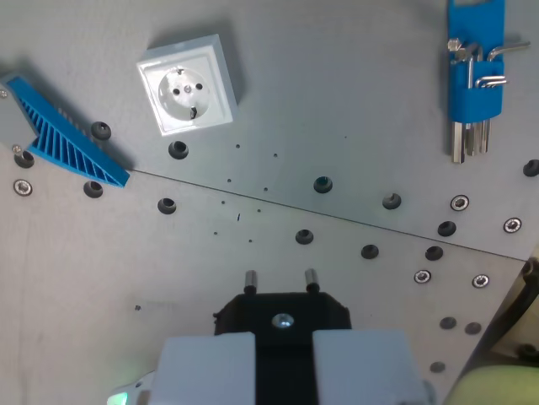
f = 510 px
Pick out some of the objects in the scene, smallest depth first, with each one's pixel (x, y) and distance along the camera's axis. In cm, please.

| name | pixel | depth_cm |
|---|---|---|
| metal hex key | [454, 45] | 39.0 |
| white power socket | [188, 84] | 41.2 |
| blue hex key holder | [476, 46] | 41.3 |
| metal hex key | [498, 51] | 42.8 |
| blue ribbed plastic part | [58, 142] | 44.2 |
| metal hex key | [477, 128] | 45.2 |
| metal hex key | [468, 134] | 45.7 |

